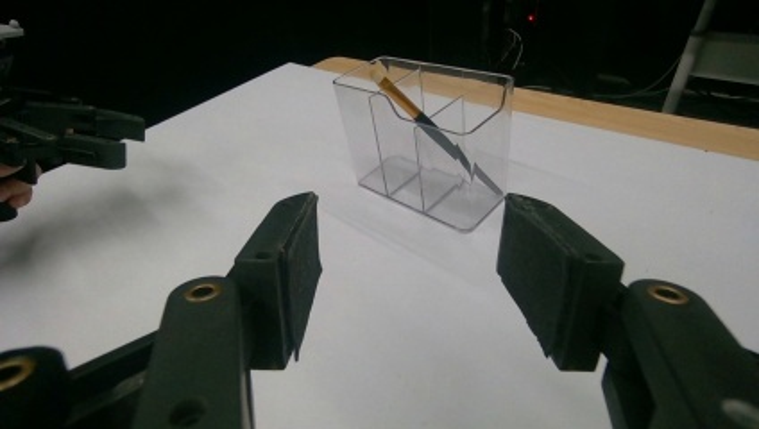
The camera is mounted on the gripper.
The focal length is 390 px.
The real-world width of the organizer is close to 13.2 cm.
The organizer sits 27.1 cm from the camera.
